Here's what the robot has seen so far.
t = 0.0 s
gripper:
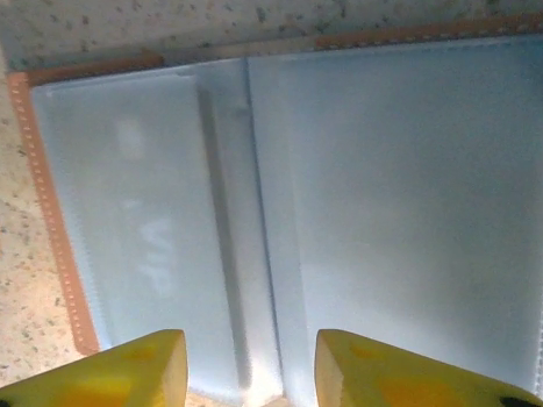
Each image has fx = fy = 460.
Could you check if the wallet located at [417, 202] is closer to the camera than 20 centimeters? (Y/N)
Y

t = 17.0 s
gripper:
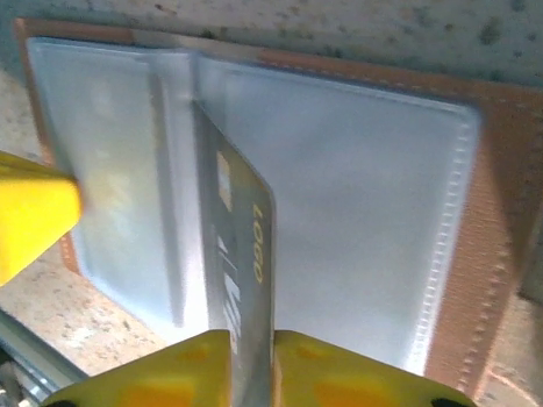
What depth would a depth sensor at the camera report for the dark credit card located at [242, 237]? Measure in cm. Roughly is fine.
9 centimeters

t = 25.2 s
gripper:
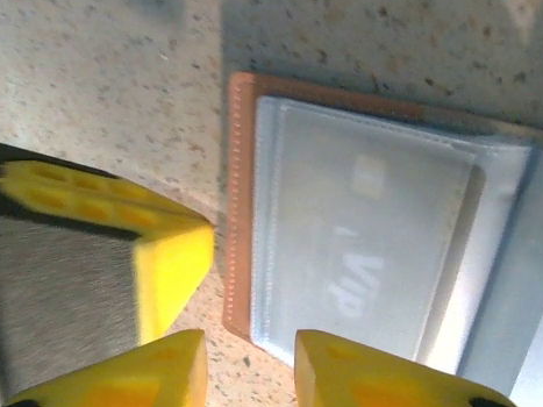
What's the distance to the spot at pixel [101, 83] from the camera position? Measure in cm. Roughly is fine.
19 centimeters

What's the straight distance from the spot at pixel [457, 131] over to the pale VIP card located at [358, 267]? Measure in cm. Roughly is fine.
4 centimeters

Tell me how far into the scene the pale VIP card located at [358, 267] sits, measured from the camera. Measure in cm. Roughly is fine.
13 centimeters

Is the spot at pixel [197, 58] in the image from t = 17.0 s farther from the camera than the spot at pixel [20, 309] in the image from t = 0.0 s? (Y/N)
N

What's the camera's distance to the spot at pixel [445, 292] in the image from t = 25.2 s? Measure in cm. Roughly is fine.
12 centimeters

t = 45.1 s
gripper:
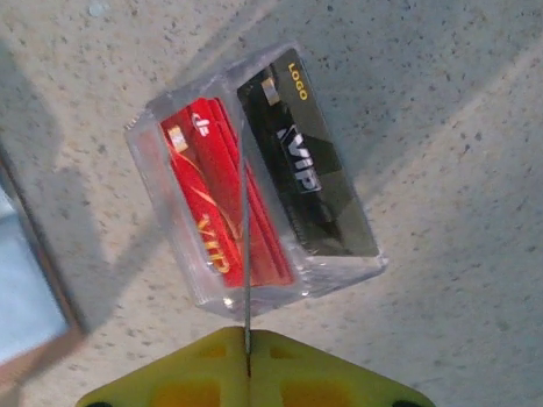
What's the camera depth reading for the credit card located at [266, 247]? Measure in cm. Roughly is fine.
20 centimeters

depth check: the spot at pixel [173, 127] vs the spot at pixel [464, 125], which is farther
the spot at pixel [464, 125]

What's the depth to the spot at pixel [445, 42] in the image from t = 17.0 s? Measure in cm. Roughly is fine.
8 centimeters

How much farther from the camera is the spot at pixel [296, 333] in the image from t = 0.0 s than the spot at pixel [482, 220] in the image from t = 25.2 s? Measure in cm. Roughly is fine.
3 centimeters

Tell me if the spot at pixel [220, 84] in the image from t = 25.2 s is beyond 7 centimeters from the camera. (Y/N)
Y

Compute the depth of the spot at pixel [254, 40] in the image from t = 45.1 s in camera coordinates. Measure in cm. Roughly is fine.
24 centimeters

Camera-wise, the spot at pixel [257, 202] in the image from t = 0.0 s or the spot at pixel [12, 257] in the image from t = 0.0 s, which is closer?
the spot at pixel [257, 202] in the image from t = 0.0 s

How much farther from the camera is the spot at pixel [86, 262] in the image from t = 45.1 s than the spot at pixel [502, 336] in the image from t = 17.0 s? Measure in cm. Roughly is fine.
13 centimeters

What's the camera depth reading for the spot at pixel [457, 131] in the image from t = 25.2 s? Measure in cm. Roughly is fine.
11 centimeters

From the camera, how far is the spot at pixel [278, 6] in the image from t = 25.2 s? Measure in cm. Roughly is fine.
13 centimeters

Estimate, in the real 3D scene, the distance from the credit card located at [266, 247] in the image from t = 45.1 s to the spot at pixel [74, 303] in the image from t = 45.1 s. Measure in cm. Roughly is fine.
11 centimeters

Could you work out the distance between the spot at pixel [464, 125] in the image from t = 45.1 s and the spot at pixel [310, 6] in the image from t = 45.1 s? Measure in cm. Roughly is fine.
11 centimeters

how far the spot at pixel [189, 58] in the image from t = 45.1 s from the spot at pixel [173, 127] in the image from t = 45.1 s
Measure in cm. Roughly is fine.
5 centimeters

